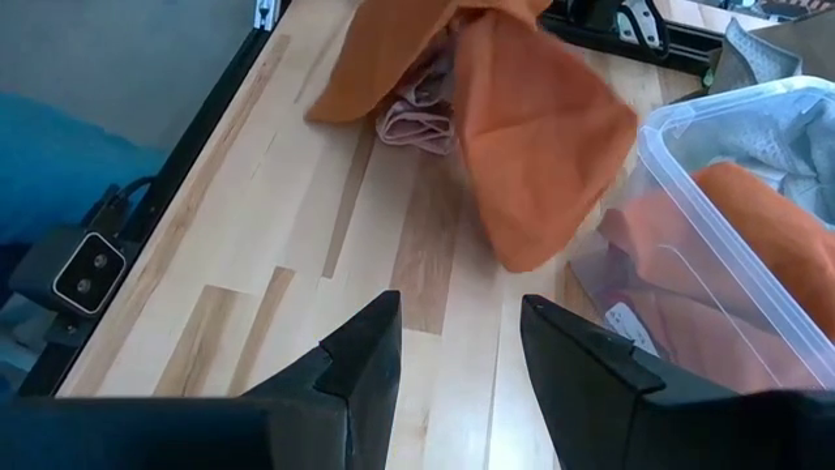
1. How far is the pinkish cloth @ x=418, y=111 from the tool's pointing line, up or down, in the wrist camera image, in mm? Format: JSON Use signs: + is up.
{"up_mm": 30}
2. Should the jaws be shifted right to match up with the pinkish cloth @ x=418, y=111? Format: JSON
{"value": false}
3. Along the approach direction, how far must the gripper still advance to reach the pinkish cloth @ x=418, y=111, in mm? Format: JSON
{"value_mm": 300}
